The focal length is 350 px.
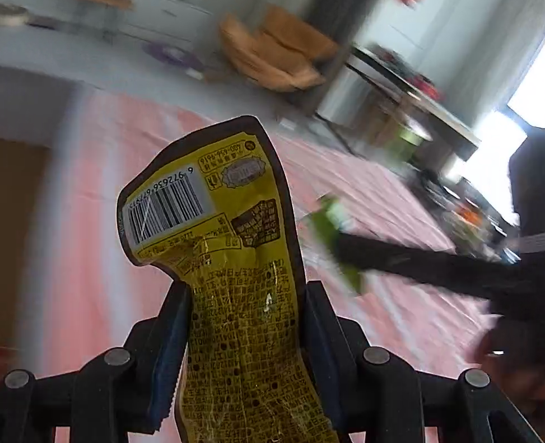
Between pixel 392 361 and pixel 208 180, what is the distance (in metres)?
0.083

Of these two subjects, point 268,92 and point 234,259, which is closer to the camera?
point 234,259

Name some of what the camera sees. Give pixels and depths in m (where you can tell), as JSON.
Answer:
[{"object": "yellow snack pouch", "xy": [241, 311], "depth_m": 0.110}, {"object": "pink striped cloth", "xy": [106, 210], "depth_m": 0.366}, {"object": "green packet", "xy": [339, 219]}]

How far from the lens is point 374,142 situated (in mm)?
2495

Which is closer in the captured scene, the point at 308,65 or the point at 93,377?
the point at 93,377

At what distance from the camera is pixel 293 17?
237.6 cm

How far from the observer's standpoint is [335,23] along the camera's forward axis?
7.850ft

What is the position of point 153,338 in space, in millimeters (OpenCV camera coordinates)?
(-33, 34, 90)

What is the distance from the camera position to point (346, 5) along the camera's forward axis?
7.521 feet

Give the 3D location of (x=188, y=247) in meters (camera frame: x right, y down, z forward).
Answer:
(-0.029, 0.009, 0.117)

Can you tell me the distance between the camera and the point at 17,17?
1599mm

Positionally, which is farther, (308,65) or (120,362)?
(308,65)

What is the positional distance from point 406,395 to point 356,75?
2947 millimetres

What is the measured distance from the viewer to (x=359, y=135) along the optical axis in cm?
263.9

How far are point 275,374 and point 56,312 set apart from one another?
242 millimetres

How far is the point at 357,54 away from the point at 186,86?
4.320 feet

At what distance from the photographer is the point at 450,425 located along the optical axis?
0.069 metres

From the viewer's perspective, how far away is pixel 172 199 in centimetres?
11.9
